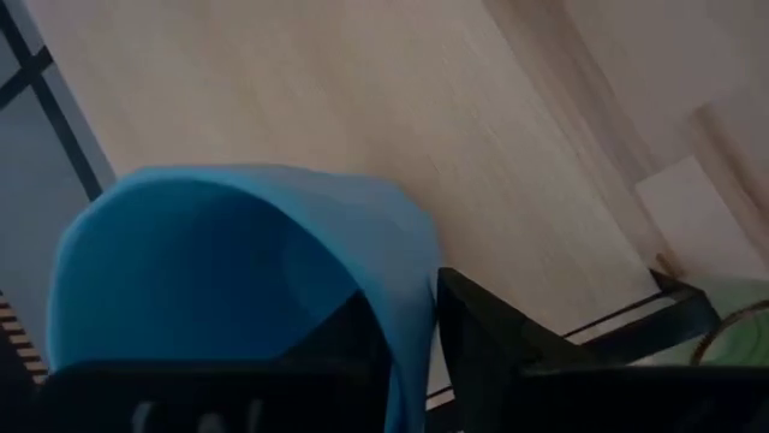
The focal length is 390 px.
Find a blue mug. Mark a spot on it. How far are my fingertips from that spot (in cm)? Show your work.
Where the fingertips would meet: at (423, 288), depth ≈ 11.0 cm
Blue mug: at (218, 254), depth ≈ 12.8 cm
Forward = object depth - fingertip depth = 12.8 - 11.0 = 1.8 cm
Right of the fingertips ≈ -6.6 cm
Down from the fingertips ≈ -0.8 cm
Total distance = sqrt(forward^2 + right^2 + down^2) = sqrt(1.8^2 + (-6.6)^2 + (-0.8)^2) = 6.9 cm
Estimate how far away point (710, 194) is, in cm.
26.4
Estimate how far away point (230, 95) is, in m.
0.182
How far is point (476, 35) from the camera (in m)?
0.154
